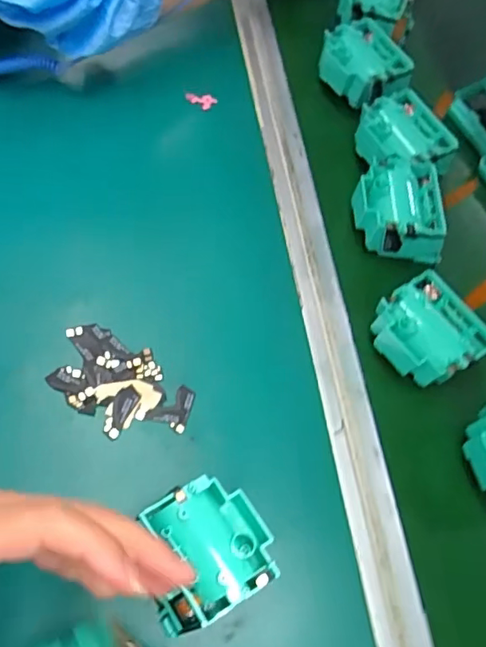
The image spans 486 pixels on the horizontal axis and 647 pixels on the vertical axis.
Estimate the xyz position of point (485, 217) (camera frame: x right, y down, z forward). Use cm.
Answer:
(21.1, -8.3, 55.6)

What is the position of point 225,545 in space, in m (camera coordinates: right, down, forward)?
(-0.015, 0.138, 0.289)

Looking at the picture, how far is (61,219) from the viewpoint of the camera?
0.586m

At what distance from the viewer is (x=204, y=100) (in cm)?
53.4

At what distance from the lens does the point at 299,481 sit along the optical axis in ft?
1.330

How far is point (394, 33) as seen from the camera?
1.937 feet

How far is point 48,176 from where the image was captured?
1.894 ft

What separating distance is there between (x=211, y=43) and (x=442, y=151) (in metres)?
0.258

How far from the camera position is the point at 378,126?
0.523m

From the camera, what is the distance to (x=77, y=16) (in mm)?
437

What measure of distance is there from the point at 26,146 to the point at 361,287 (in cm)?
37.6

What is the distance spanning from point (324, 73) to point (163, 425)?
399 mm

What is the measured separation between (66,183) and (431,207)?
1.222 feet

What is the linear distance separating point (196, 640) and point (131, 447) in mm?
151

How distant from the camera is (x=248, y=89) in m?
0.558

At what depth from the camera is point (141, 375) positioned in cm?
36.8

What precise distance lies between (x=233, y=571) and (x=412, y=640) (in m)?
0.129

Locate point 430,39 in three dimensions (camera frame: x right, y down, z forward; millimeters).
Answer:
(298, -472, 1090)
